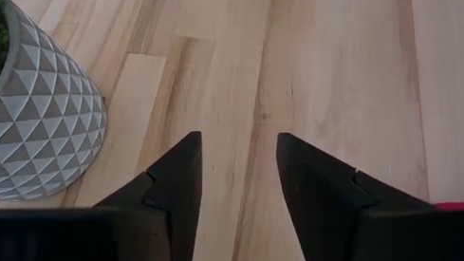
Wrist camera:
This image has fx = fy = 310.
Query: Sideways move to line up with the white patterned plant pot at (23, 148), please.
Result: Just about 5 inches left.
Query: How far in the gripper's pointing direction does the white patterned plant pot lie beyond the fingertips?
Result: 3 inches forward.
